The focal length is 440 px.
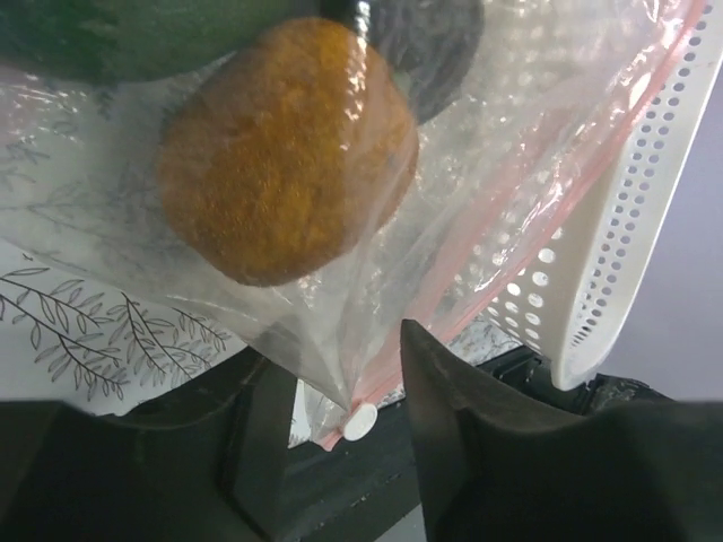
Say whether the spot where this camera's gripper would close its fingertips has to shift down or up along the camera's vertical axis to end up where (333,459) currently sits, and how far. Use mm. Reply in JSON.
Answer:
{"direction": "down", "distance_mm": 86}

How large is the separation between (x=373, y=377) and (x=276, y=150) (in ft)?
0.31

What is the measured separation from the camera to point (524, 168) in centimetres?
16.7

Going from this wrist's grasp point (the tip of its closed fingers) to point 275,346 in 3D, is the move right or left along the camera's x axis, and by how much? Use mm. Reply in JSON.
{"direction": "left", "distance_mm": 19}

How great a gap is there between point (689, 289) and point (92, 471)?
0.79 m

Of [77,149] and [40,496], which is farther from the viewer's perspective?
[77,149]

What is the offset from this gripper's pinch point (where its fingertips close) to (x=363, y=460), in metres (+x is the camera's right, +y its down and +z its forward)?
(0.008, 0.098, 0.129)

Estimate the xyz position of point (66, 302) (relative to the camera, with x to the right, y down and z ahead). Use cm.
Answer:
(-7.8, 0.7, 11.9)

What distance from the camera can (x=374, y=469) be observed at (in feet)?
0.97

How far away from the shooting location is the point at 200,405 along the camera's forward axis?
0.08 meters

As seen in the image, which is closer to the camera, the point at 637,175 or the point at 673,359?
the point at 637,175

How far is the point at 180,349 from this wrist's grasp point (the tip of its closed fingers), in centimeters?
5.8

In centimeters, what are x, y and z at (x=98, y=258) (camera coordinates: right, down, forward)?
(-7.1, -0.5, 12.2)

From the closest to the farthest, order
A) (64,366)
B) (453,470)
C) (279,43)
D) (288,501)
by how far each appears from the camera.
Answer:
(453,470) → (279,43) → (64,366) → (288,501)

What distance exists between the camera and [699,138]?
62.5cm

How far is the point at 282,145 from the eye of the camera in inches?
3.83

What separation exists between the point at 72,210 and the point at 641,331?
0.78m

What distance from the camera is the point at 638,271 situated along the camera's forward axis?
37.1 cm

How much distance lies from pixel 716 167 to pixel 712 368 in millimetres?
286

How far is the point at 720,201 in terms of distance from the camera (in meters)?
0.61

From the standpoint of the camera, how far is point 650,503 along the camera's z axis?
0.03m

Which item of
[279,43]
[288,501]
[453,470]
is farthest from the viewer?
[288,501]

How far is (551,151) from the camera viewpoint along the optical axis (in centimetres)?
16.6

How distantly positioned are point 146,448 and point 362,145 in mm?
78

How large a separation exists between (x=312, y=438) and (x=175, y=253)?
0.12 meters

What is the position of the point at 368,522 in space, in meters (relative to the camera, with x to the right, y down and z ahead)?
(0.012, 0.176, 0.313)
